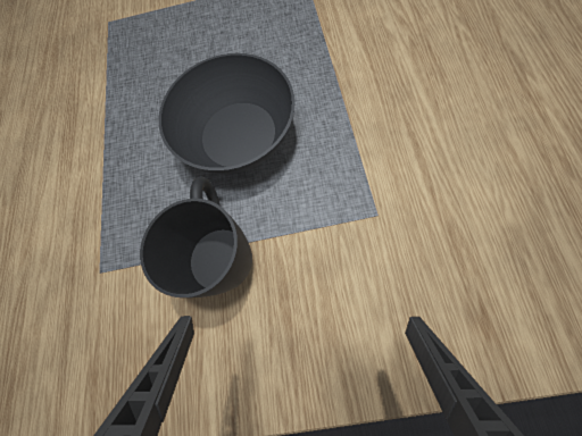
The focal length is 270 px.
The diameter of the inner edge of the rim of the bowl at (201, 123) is 0.12 metres.
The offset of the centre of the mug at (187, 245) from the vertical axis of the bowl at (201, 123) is 0.13 metres.
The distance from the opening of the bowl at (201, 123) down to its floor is 0.04 metres.
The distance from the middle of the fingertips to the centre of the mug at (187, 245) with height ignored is 0.10 metres.
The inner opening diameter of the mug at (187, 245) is 0.07 metres.
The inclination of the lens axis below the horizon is 72 degrees.
